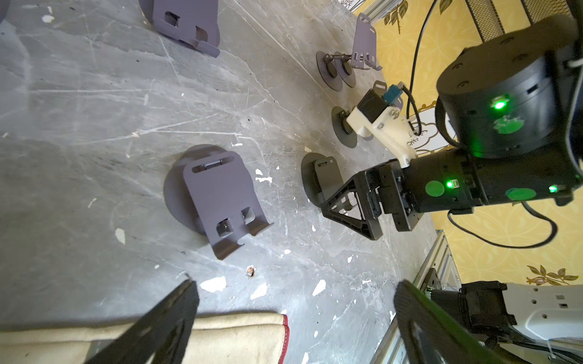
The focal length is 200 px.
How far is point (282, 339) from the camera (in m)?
0.21
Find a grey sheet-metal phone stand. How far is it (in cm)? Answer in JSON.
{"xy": [209, 192], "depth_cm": 17.9}
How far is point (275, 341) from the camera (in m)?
0.20
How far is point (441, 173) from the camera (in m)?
0.19
